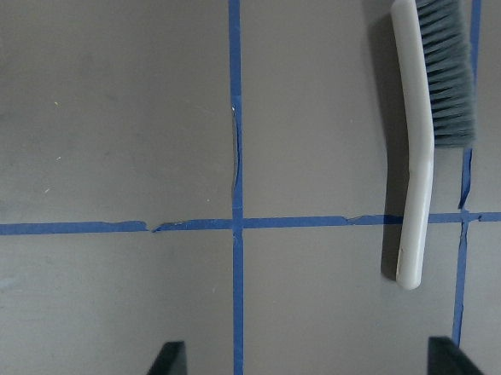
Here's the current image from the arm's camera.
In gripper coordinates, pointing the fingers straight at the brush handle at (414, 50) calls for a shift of 11.4 centimetres to the right and 17.9 centimetres up.
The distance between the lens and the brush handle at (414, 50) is 36.5 centimetres.
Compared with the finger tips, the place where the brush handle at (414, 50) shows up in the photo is higher.
